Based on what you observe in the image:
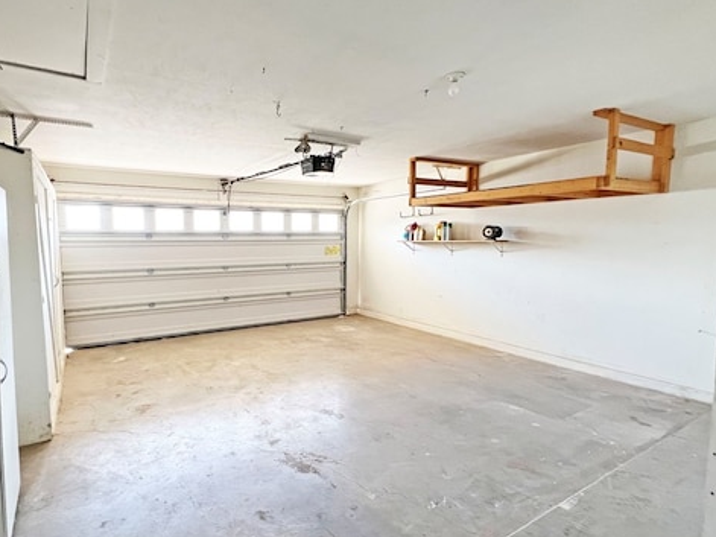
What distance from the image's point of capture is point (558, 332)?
4.74 meters

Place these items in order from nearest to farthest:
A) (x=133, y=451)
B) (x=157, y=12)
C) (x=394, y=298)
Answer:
(x=157, y=12) < (x=133, y=451) < (x=394, y=298)

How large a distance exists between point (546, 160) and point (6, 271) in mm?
4984

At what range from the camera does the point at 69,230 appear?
185 inches

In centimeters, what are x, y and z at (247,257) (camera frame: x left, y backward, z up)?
(184, -625, 16)

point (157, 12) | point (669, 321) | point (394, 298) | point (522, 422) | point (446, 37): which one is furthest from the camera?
point (394, 298)

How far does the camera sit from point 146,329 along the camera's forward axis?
17.5ft

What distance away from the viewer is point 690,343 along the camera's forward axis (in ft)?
12.6

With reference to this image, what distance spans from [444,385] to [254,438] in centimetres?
199

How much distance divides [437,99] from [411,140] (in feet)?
3.77

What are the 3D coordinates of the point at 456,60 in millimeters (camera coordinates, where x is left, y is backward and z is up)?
(-491, -2167, 1079)

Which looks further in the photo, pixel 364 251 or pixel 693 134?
pixel 364 251

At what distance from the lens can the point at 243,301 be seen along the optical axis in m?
6.24

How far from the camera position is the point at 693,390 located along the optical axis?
3821 mm

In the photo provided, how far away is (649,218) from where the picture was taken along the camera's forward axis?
405cm

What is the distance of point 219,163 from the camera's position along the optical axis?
469 centimetres

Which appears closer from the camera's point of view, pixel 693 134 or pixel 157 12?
pixel 157 12

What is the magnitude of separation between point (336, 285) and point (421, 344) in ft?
7.75

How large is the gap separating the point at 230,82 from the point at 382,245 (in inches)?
195

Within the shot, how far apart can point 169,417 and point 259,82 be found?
2.52 metres

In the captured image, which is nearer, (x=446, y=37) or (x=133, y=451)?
(x=446, y=37)

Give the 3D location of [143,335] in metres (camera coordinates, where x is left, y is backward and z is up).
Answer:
(3.09, -5.29, -0.96)

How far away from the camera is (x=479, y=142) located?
409 cm
